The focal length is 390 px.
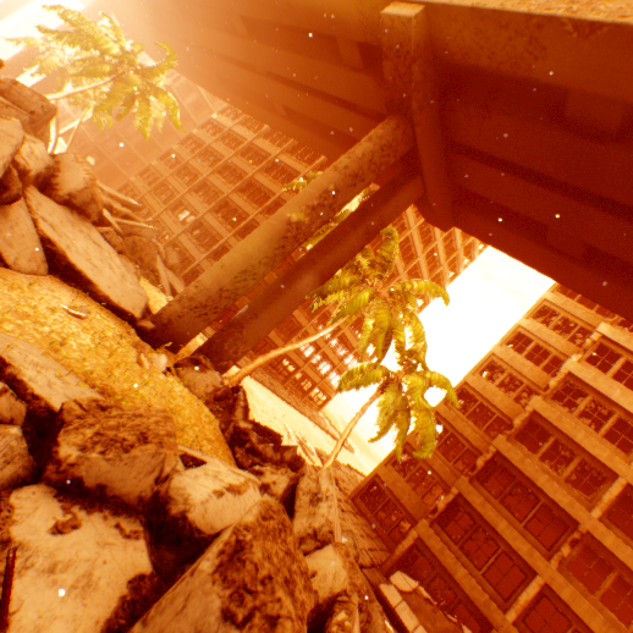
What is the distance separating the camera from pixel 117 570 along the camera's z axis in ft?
13.7

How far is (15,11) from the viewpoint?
5573cm

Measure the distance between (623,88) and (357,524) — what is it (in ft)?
76.6

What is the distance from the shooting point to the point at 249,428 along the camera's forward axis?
11.7m

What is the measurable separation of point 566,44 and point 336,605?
14376 millimetres

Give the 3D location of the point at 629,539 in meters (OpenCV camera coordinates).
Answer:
(14.10, 9.96, 17.26)

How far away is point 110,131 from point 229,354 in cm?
4921

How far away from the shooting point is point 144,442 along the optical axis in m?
4.92

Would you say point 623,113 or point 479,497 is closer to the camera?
point 623,113

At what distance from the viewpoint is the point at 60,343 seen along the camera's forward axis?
8633mm

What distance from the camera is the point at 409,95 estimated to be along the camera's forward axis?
48.7ft

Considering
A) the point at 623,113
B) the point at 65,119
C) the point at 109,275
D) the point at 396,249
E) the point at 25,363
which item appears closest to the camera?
the point at 25,363

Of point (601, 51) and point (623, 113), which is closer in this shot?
point (601, 51)

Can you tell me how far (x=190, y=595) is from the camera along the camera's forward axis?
3529mm

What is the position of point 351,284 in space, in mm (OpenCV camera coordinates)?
(1797, -1669, 19438)

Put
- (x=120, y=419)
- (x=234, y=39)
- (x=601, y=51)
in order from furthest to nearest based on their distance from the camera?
(x=234, y=39)
(x=601, y=51)
(x=120, y=419)

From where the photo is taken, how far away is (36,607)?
3567 millimetres

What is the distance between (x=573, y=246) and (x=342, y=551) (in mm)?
15342

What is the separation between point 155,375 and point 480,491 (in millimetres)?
17557

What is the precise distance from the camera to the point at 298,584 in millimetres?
4128

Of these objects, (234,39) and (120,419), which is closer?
(120,419)

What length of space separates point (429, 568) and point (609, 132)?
108 feet

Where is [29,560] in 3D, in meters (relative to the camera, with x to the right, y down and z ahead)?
(-2.54, 2.16, 3.81)
